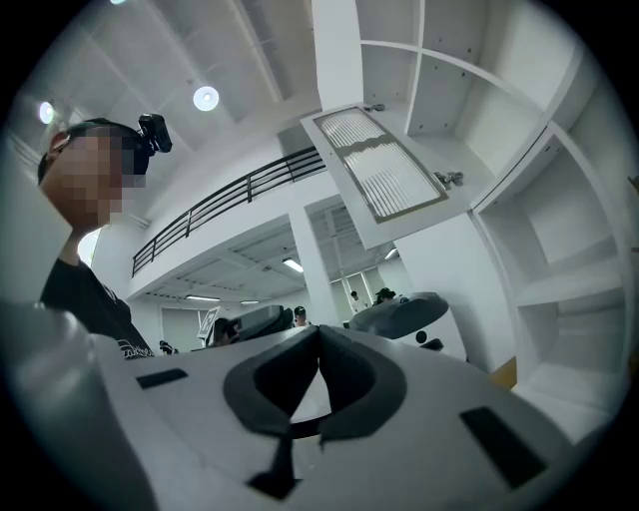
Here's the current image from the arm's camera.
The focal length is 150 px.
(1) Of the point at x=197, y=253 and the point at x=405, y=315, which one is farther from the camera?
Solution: The point at x=197, y=253.
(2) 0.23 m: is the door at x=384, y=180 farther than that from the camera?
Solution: Yes
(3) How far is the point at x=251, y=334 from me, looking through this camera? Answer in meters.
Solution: Roughly 0.19 m from the viewpoint.
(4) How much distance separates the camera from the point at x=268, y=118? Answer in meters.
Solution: Somewhere near 2.95 m.
